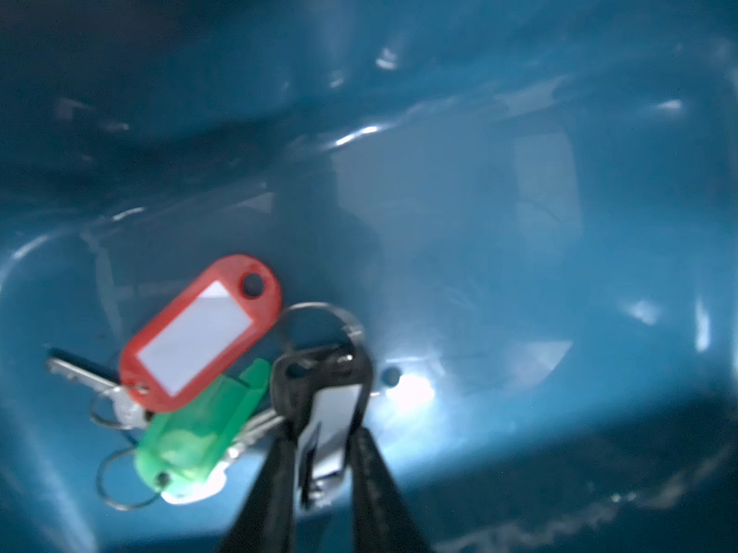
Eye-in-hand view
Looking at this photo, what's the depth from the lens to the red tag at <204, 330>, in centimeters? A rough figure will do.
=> Approximately 7 cm.
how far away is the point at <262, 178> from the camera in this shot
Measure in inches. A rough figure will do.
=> Close to 3 in.
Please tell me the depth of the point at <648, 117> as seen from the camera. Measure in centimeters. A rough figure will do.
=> Estimated at 9 cm.
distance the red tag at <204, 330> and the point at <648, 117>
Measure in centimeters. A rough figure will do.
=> roughly 13 cm
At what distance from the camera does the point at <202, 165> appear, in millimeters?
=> Somewhere near 70 mm.
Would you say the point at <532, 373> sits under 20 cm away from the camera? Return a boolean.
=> true
